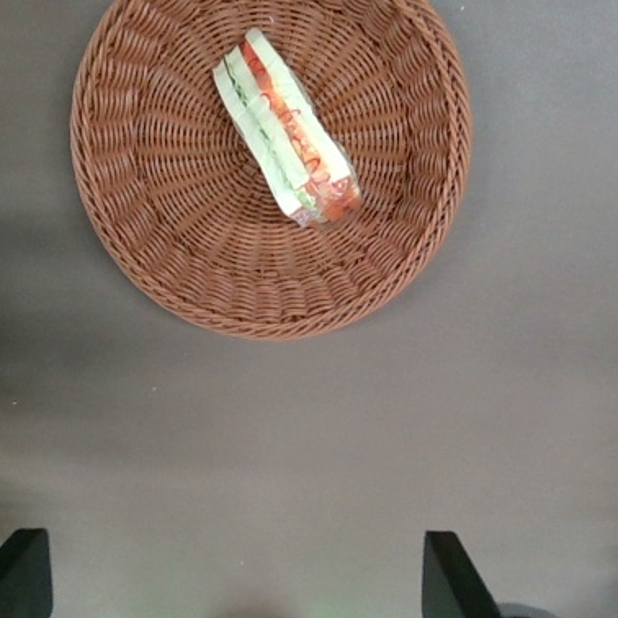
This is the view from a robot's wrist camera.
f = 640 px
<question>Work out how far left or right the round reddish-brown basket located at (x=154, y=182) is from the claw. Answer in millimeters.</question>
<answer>95mm left</answer>
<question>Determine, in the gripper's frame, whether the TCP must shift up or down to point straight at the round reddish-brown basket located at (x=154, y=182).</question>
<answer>up</answer>
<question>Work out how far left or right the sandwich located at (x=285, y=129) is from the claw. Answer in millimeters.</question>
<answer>11mm right</answer>
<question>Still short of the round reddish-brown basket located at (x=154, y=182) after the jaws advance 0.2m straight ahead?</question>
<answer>yes</answer>
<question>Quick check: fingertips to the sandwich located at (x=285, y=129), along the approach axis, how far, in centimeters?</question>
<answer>28.4cm</answer>
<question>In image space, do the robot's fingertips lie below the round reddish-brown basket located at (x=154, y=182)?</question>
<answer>yes</answer>
